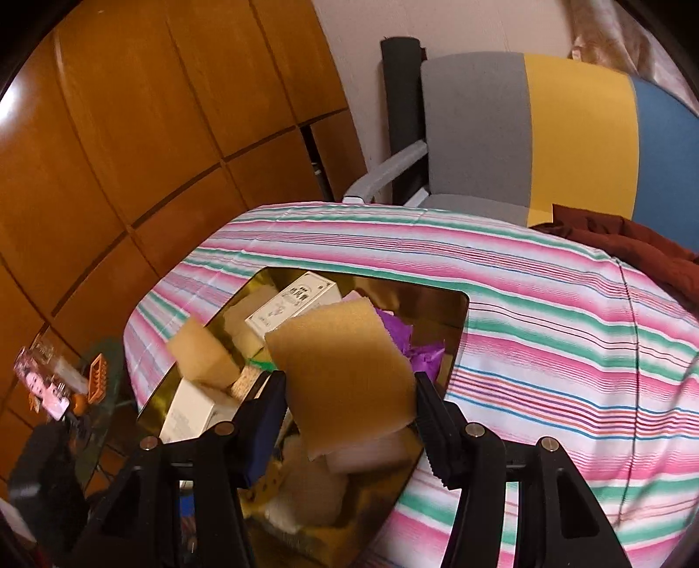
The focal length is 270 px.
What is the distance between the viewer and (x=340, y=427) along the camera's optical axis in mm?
100

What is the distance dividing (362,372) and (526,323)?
210 millimetres

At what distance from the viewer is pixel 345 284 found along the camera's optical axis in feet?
0.959

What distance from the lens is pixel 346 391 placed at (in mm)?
105

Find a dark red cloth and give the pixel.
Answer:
(629,244)

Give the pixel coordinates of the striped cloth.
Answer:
[545, 315]

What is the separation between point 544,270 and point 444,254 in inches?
5.35

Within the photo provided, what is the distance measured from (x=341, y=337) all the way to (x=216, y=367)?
16.9cm

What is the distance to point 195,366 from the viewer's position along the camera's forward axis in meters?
0.221

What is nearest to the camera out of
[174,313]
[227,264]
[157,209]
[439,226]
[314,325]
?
[314,325]

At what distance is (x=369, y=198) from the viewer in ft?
2.040

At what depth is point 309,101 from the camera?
0.894m

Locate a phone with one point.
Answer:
(42, 385)

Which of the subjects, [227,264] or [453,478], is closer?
[453,478]

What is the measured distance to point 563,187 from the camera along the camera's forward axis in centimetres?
54.7

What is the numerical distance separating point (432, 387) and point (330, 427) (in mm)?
44

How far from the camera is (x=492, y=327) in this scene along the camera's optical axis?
23.8 cm

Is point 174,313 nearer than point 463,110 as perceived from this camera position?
Yes

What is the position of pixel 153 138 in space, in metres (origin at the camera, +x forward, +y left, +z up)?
(0.505, 0.559, 0.483)

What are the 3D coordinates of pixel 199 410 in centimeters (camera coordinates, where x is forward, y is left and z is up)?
(17.2, 11.4, -8.0)
